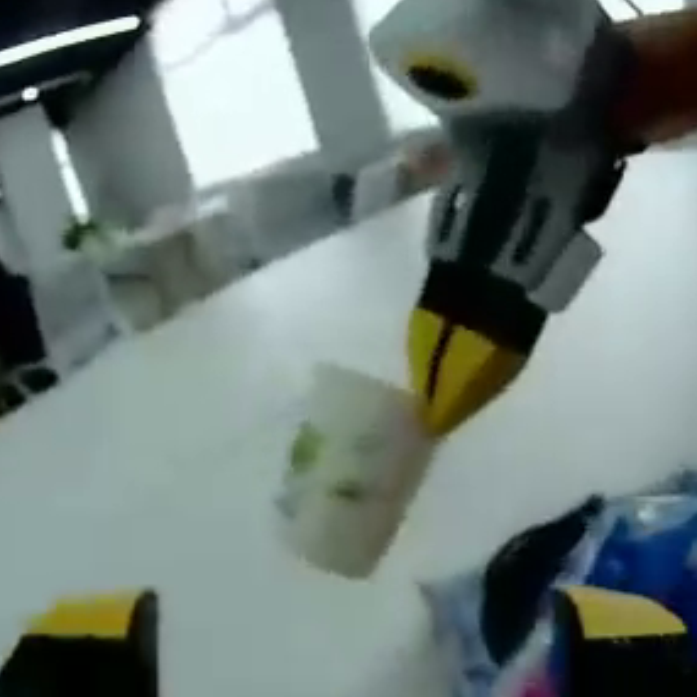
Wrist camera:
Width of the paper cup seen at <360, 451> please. 2.1 inches
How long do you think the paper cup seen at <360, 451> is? 3.1 inches
